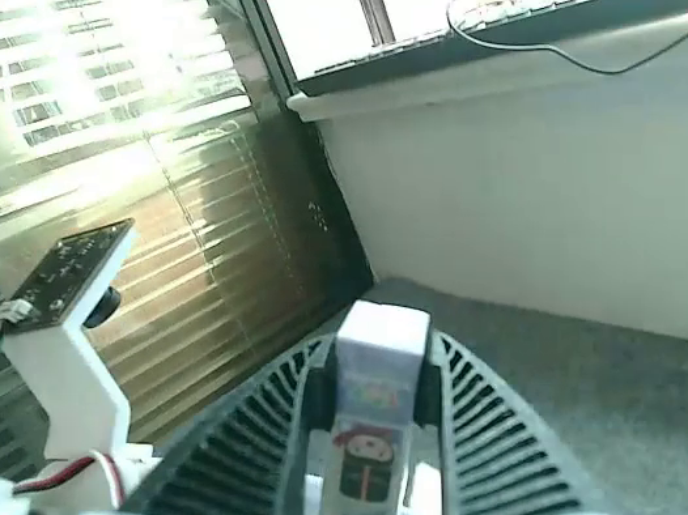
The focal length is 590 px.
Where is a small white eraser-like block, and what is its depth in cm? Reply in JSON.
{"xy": [370, 415], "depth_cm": 11.8}
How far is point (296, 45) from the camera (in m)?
0.728
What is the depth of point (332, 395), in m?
0.117
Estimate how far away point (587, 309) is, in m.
0.596
